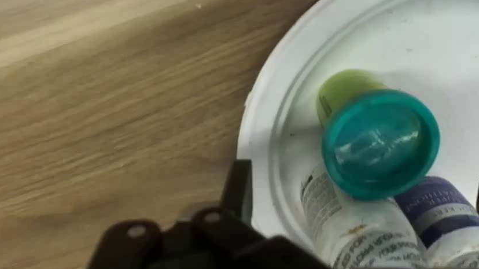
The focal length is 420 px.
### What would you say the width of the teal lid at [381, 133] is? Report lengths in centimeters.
5

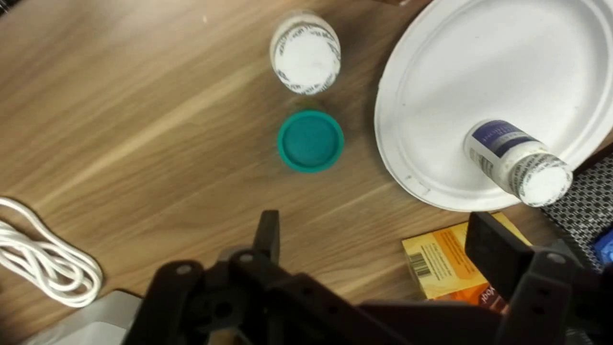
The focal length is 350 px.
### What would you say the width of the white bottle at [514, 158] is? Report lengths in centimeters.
4

